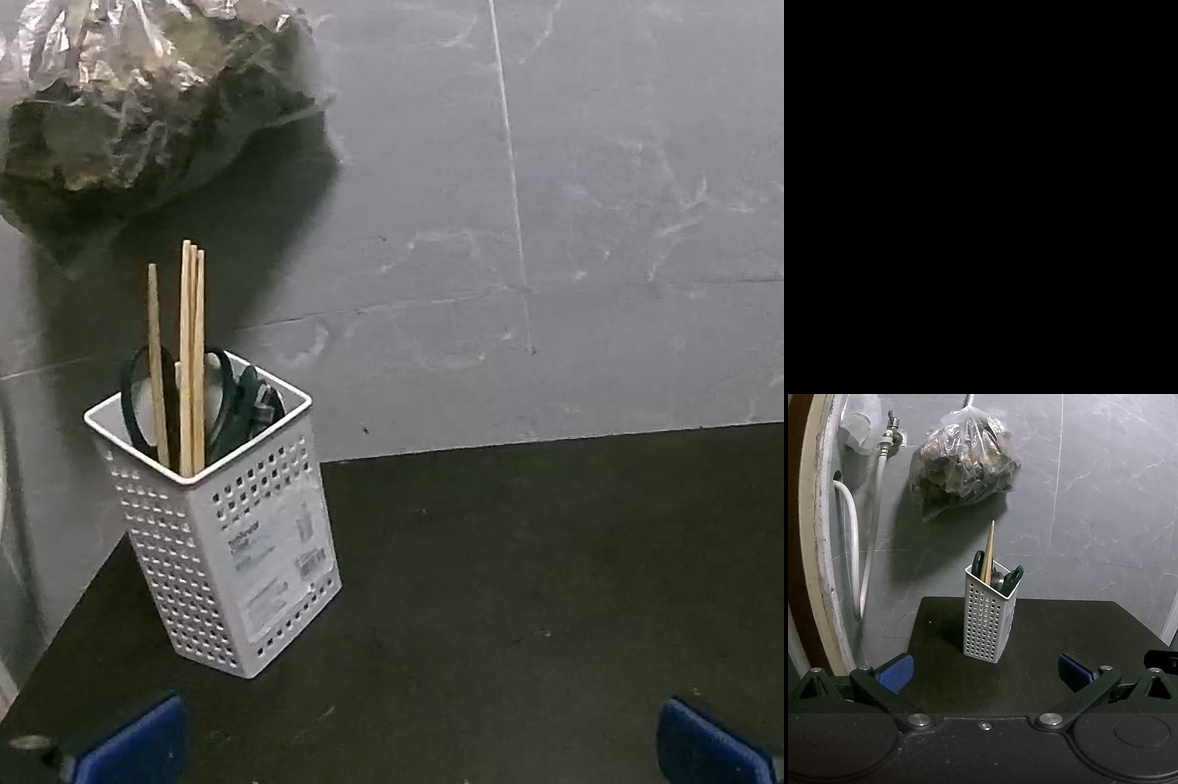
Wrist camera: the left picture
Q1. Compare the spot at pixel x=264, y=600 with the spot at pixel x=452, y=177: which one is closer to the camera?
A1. the spot at pixel x=264, y=600

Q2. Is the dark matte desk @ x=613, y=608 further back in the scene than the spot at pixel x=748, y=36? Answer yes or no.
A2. no

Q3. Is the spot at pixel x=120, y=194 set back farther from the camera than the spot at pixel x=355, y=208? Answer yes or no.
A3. no

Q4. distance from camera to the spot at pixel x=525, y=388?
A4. approx. 67.0 cm

